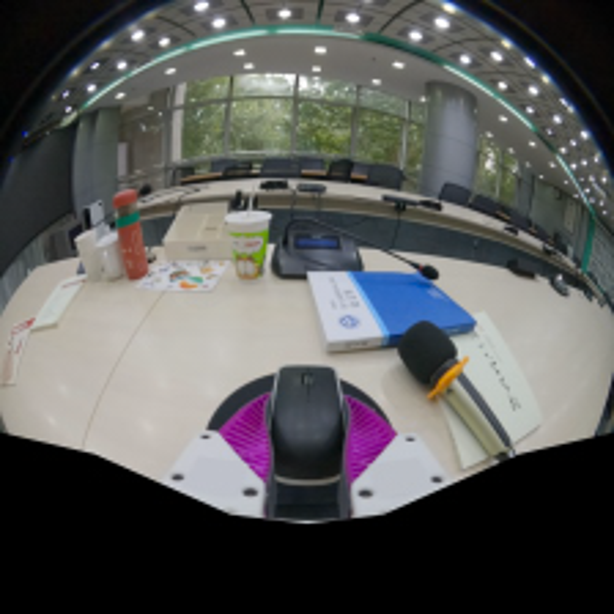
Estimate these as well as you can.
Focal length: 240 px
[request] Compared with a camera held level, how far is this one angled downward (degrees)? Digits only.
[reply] 36
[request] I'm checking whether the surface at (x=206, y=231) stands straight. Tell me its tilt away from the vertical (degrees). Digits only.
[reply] 63
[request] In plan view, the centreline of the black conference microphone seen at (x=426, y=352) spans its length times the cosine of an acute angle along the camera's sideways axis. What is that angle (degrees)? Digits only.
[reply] 53
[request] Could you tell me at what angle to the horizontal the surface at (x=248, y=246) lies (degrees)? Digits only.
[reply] 88
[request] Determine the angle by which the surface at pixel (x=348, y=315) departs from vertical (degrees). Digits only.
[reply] 88
